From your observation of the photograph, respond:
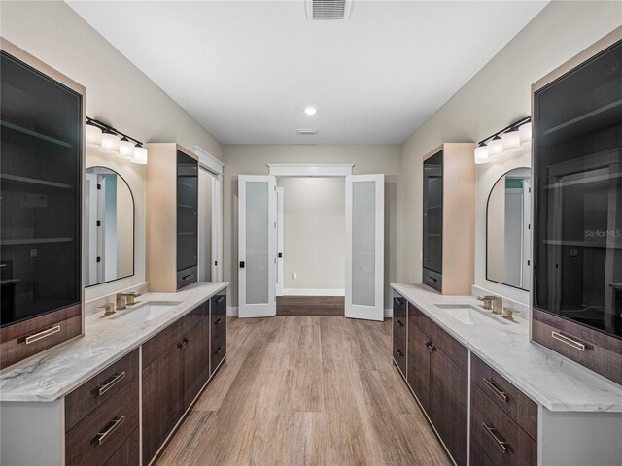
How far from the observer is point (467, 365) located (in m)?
1.59

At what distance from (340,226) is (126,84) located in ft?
15.8

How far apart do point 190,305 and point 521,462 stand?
209 centimetres

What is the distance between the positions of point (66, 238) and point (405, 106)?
3.29m

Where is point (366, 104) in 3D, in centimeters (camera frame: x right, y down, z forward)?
(61, -142, 334)

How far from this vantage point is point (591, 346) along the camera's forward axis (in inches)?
47.6

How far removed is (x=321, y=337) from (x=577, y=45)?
368 cm

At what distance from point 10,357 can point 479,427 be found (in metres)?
2.11

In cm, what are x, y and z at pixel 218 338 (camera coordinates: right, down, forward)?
(-91, 103, 296)

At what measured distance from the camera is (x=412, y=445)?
2033 mm

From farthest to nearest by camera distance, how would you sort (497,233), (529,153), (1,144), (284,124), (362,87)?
(284,124) > (362,87) > (497,233) > (529,153) > (1,144)

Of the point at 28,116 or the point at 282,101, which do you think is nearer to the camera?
the point at 28,116

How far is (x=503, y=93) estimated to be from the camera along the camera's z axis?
228cm

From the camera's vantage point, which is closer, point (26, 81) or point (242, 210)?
point (26, 81)

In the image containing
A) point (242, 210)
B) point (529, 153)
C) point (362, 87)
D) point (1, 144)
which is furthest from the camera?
point (242, 210)

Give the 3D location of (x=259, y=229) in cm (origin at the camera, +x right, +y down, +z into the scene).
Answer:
(-84, -5, 489)

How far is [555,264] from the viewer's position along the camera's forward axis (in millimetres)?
1444

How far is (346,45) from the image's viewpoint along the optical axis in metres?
2.26

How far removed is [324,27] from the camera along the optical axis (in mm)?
2070

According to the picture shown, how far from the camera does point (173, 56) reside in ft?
7.91

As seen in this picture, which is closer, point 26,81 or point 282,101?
point 26,81

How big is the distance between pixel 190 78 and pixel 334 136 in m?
2.29

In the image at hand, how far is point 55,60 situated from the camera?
179 cm
